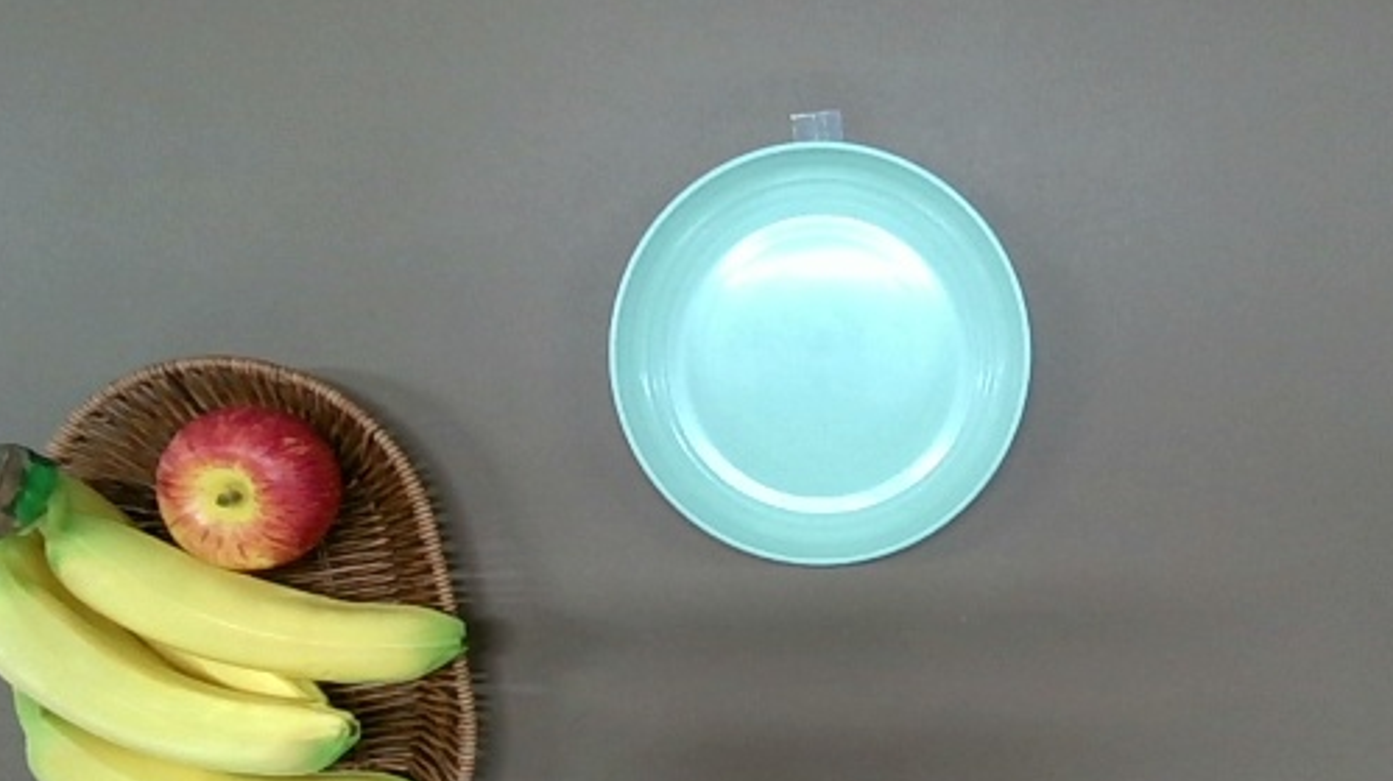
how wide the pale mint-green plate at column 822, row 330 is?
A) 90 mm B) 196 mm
B
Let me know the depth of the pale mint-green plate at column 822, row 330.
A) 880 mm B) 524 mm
B
